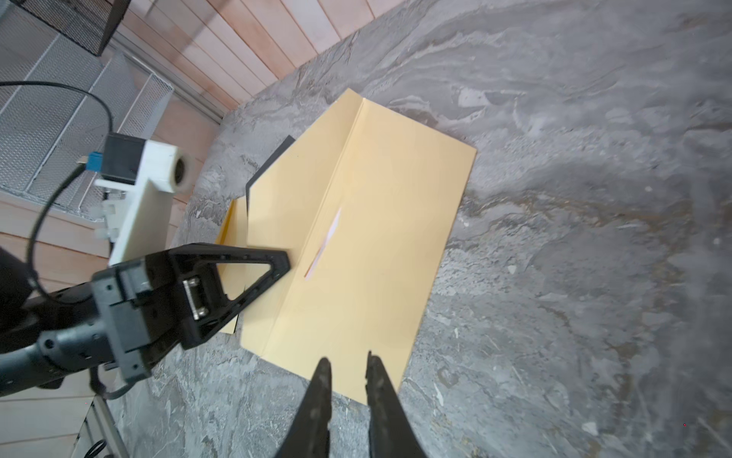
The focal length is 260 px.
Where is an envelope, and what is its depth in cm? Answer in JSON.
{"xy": [354, 202], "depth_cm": 21.1}
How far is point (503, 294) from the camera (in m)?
0.183
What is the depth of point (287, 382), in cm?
27.2
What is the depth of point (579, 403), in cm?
14.3
